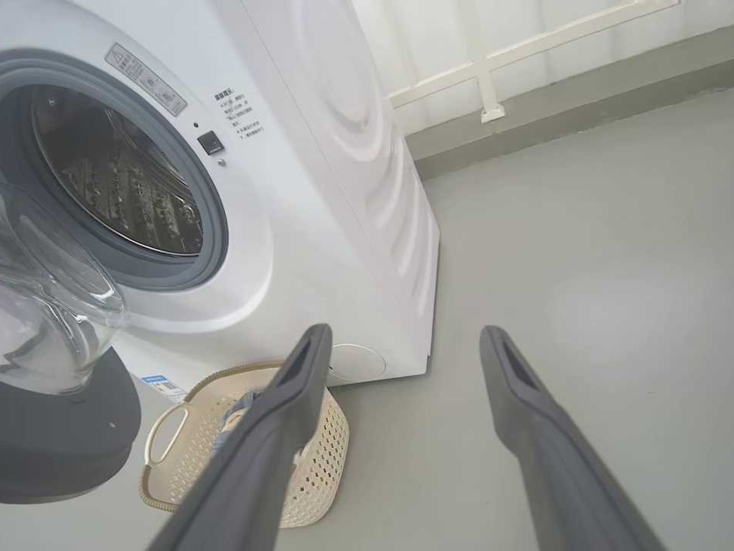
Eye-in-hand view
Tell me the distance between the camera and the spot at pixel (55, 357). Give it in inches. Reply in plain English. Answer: It's roughly 15.4 inches from the lens.
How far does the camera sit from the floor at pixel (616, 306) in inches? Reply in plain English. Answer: 23.1 inches or so.
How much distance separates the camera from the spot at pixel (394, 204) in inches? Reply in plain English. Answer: It's roughly 26.3 inches from the lens.
